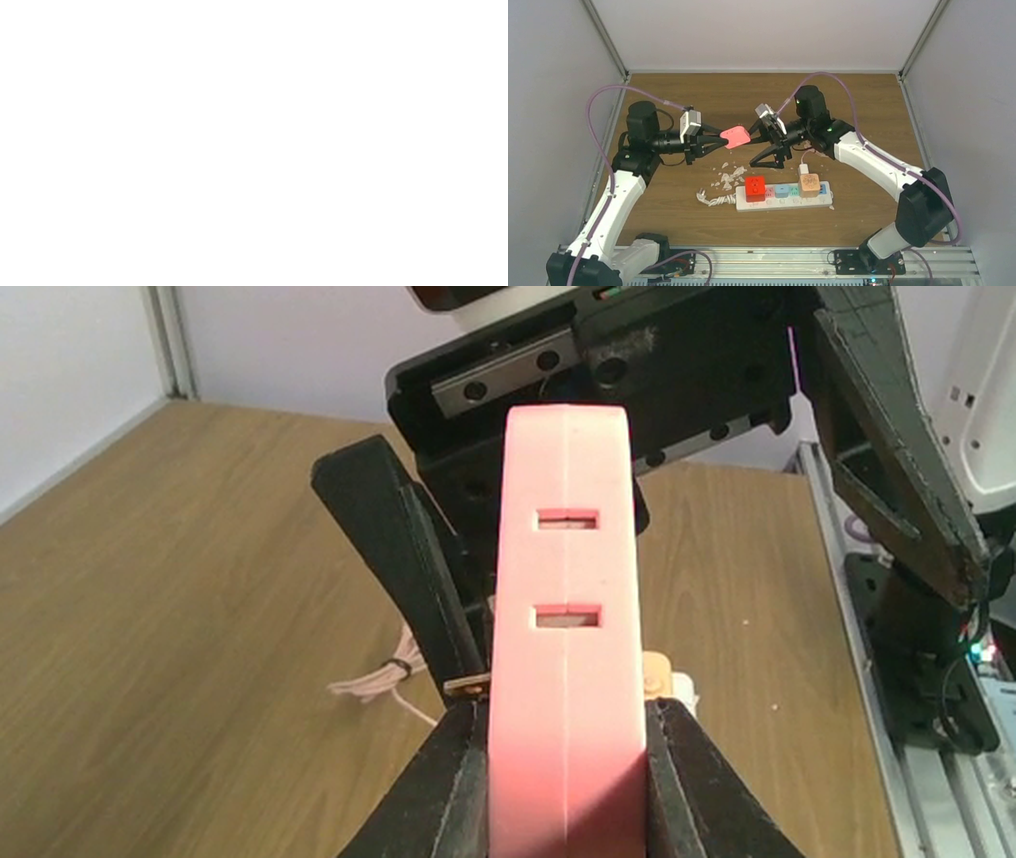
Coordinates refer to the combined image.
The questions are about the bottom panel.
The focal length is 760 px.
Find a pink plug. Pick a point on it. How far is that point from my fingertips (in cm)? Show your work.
Where the fingertips would meet: at (570, 749), depth ≈ 9.5 cm
Pink plug: at (568, 665), depth ≈ 8.1 cm
Ahead = object depth - fingertip depth = 8.1 - 9.5 = -1.4 cm
Right of the fingertips ≈ 0.0 cm
Down from the fingertips ≈ -1.4 cm
Straight-line distance = √(ahead² + right² + down²) = √((-1.4)² + 0.0² + (-1.4)²) = 2.0 cm
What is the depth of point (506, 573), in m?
0.09
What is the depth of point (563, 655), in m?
0.08
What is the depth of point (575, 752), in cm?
7.7
